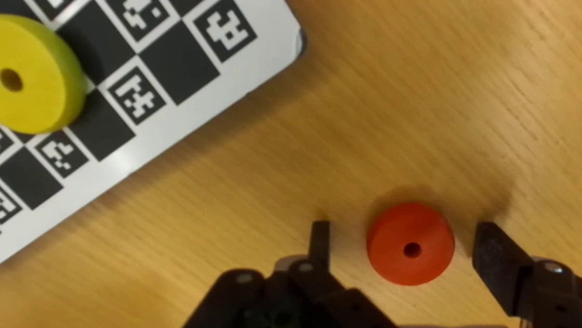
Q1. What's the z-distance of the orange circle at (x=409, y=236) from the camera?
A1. Maybe 158 millimeters.

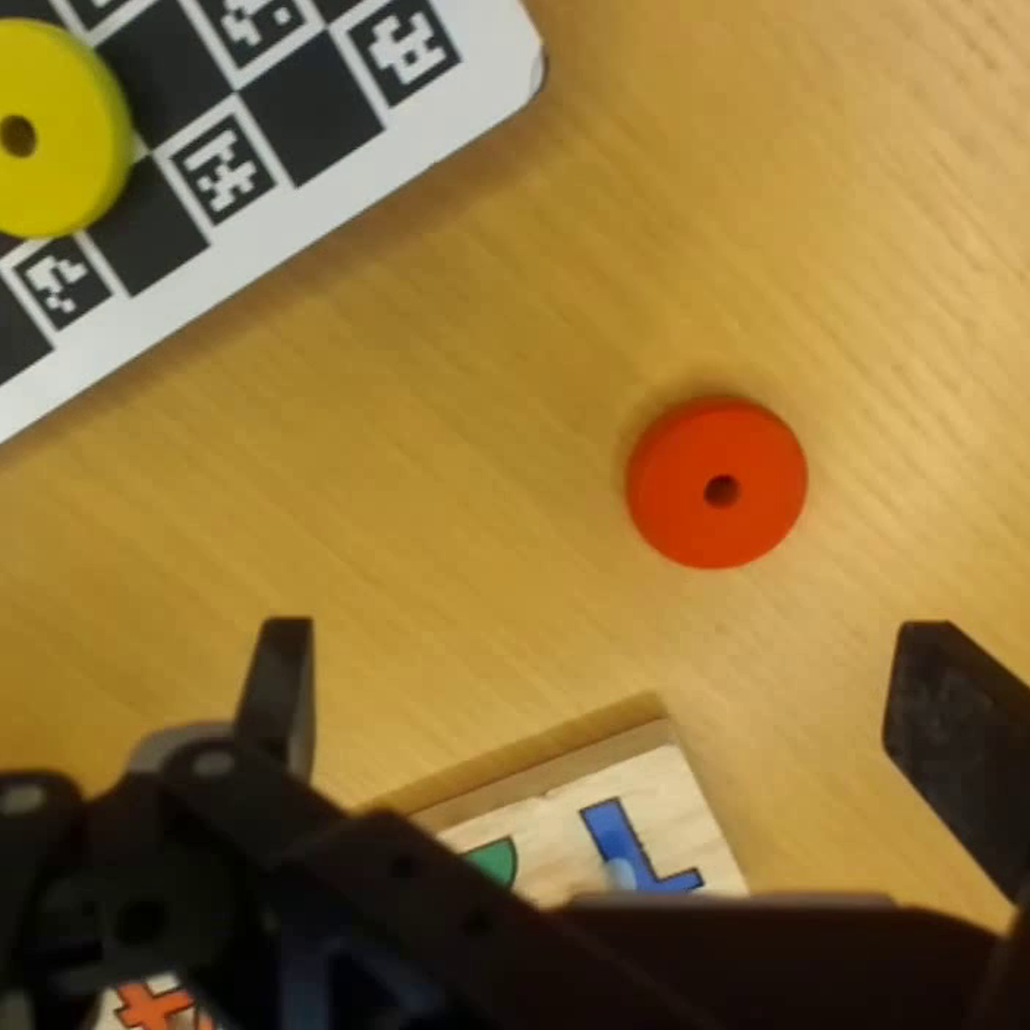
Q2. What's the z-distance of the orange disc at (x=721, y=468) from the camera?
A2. Maybe 223 millimeters.

